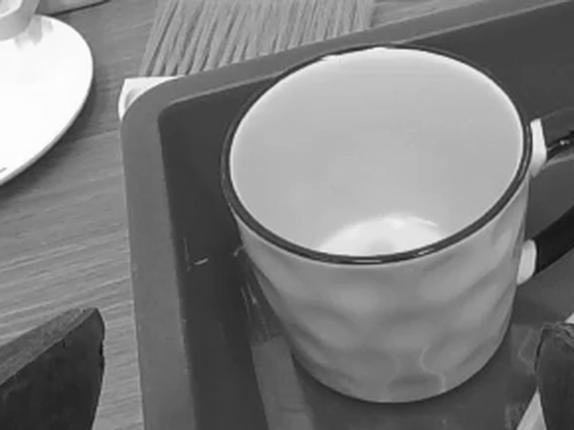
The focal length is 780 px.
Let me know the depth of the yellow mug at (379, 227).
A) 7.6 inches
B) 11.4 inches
B
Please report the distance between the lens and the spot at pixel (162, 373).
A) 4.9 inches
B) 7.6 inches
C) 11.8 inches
B
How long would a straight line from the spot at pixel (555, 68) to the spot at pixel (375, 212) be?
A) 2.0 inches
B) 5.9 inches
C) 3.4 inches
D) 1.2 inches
C
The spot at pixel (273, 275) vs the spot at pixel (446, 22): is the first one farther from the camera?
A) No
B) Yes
A
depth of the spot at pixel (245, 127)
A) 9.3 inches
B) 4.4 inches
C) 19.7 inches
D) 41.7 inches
A
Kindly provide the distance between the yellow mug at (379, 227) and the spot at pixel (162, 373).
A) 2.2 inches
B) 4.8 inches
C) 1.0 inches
B
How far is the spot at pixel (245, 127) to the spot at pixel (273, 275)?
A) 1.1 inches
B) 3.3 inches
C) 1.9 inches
C
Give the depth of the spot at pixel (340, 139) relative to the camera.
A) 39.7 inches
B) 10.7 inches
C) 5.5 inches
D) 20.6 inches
B
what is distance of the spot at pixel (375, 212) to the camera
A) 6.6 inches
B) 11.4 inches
B
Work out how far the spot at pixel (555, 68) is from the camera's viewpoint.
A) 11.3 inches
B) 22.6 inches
A
